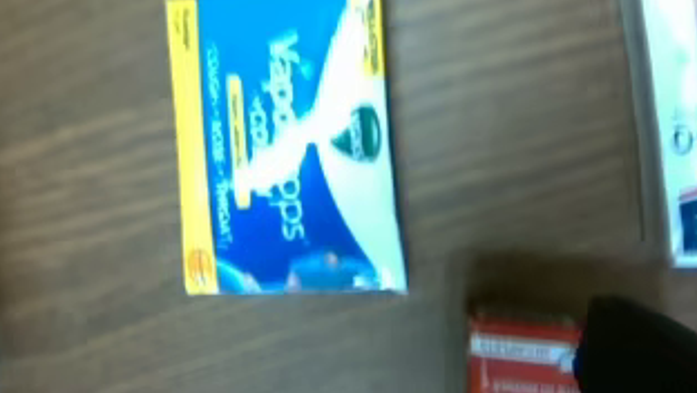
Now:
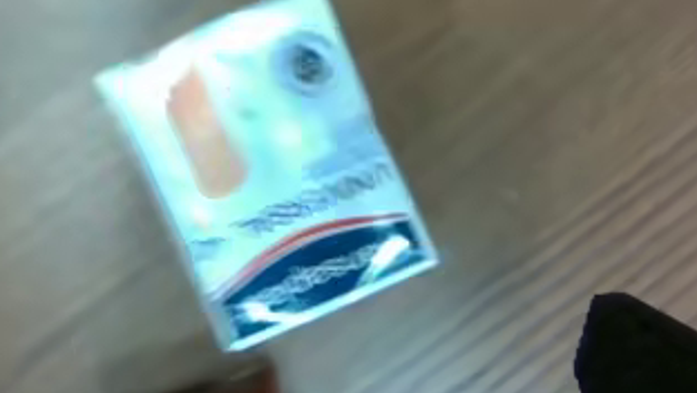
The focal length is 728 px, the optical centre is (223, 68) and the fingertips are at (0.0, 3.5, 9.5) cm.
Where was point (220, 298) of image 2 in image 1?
[679, 197]
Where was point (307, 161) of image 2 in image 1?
out of view
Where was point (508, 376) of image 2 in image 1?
out of view
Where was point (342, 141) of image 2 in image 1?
out of view
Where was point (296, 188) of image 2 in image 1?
out of view
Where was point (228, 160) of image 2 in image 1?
out of view
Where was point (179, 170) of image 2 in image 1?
[685, 40]
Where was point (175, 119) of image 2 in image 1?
out of view
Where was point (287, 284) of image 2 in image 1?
out of view
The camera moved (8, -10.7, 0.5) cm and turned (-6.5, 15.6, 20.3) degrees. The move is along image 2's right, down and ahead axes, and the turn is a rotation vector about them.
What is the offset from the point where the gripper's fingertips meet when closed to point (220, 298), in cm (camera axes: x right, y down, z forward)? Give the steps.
Match in image 1: (679, 197)
Lens distortion: small
With the camera's turn undone = (679, 197) rotated by (6.5, -15.6, -20.3) degrees = (441, -9)
Parallax in y = -9 − 298 = -307 px
Pixels from centre = -9 − 68 = -77 px
Depth = (focal length × move down − pixels from centre × move ahead) / parallax = (728 × (-10.7) − (-77) × 0.5) / (-307) = (-7789.6 − (-38.5)) / (-307) = -7751.1 / (-307) = 25.2 cm
Right of the camera = (x − centre x) × depth / focal length = (220 − 223) × 25.2 / 728 = -0.1 cm
Down from the camera = (y − centre y) × depth / focal length = (298 − 68) × 25.2 / 728 = 8.0 cm
From the fingertips = (right, down, depth) − fingertips = (-0.1, 8.0, 25.2) − (0.0, 3.5, 9.5) = (-0.1, 4.5, 15.7) cm
Between the fingers? no
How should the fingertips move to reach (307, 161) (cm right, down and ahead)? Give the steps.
Match in image 1: out of view, so can't triangulate
Estimated depth ≈ 24.7 cm
Right of the camera = (x − centre x) × depth / focal length = (307 − 223) × 24.7 / 728 = 2.8 cm
Down from the camera = (y − centre y) × depth / focal length = (161 − 68) × 24.7 / 728 = 3.2 cm
From the fingertips = (right, down, depth) − fingertips = (2.8, 3.2, 24.7) − (0.0, 3.5, 9.5) = (2.8, -0.3, 15.2) cm
Between the fingers? no
